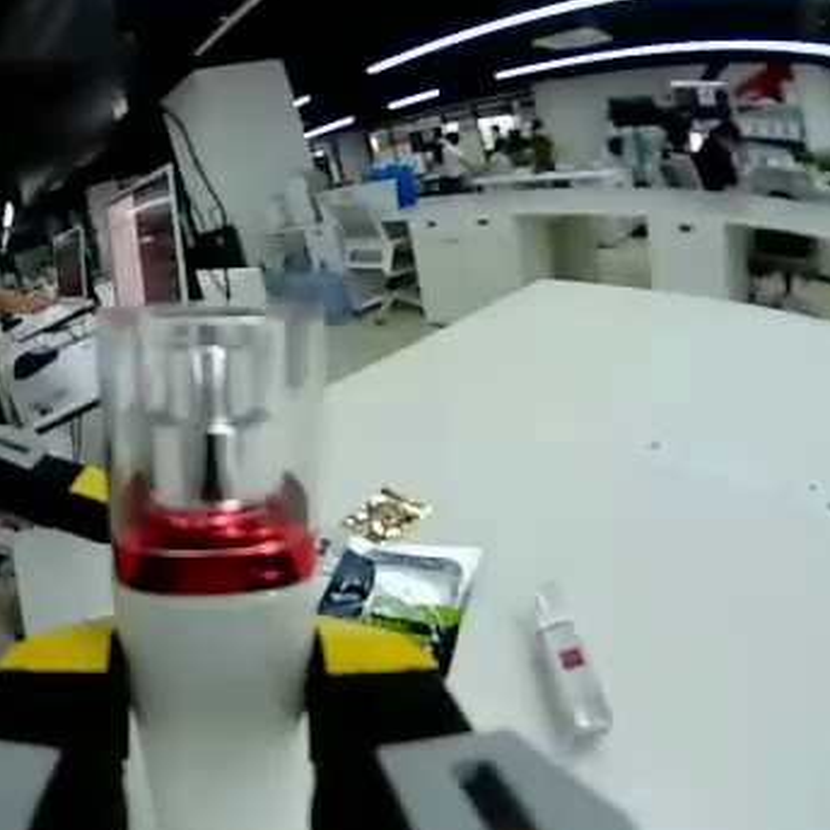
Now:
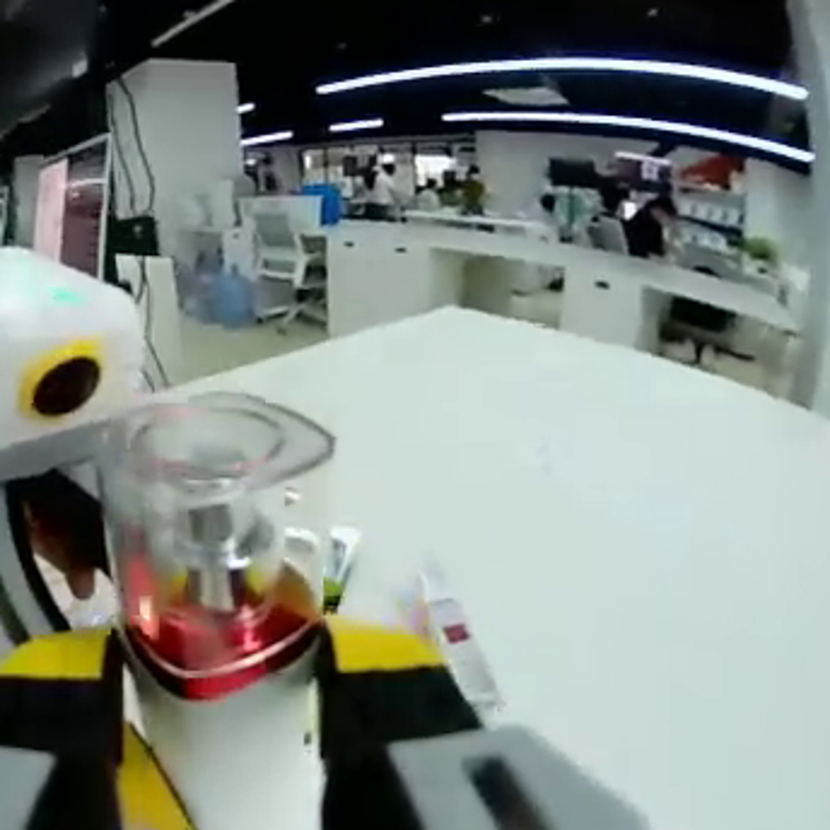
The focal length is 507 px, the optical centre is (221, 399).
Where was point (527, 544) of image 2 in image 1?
[641, 545]
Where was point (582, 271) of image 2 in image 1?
[663, 216]
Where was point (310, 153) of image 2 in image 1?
[374, 135]
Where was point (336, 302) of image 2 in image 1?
[428, 286]
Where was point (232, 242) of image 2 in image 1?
[316, 239]
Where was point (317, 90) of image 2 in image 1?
[368, 71]
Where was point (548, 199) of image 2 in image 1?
[615, 142]
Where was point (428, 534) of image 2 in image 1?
[543, 546]
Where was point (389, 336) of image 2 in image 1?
[486, 323]
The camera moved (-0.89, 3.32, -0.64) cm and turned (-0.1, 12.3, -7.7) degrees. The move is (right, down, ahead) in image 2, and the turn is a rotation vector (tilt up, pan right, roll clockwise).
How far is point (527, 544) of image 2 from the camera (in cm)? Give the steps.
In image 1: (641, 545)
Lens distortion: too large to triangulate
Depth ≈ 35.0 cm
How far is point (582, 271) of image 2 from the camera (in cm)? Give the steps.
In image 1: (663, 216)
Lens distortion: too large to triangulate
Depth ≈ 175.0 cm
